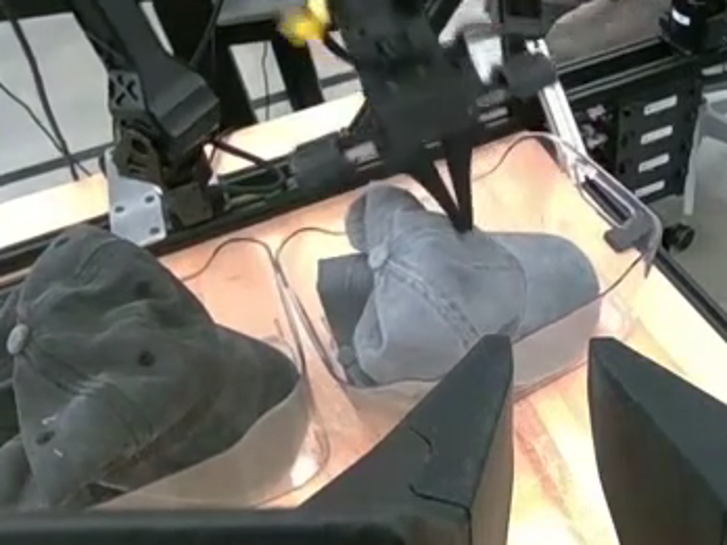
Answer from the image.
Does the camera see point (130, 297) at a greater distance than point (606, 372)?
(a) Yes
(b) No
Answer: a
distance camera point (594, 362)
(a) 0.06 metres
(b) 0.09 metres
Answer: b
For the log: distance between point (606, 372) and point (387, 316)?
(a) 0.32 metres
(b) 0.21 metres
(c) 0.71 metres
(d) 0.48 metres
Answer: a
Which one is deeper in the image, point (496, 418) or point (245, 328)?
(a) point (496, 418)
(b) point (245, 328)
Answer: b
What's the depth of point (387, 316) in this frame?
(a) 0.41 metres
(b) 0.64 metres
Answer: a
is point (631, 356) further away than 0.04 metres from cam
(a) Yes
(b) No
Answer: a
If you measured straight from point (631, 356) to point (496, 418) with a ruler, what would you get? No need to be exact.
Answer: 0.03 metres
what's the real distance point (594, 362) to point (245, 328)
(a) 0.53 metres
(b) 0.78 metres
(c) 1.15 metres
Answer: a
